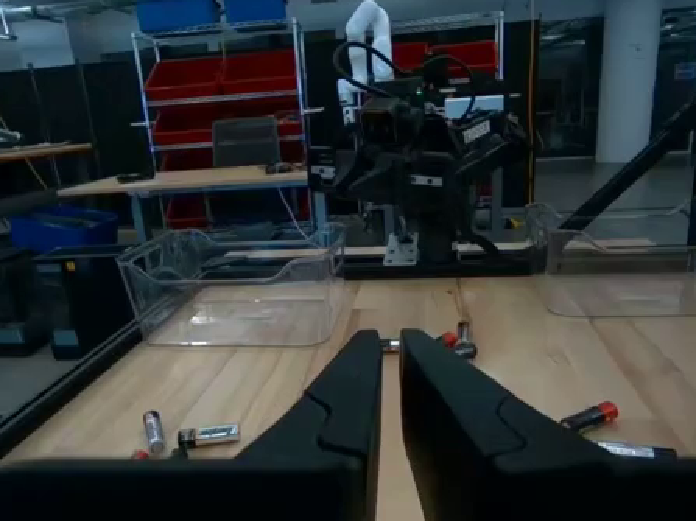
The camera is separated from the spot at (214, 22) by 3.657m.
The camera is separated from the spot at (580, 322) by 0.569m.
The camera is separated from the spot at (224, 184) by 2.933m.
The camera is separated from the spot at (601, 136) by 4.767m.
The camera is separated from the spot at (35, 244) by 3.109m.
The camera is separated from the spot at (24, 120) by 4.151m.
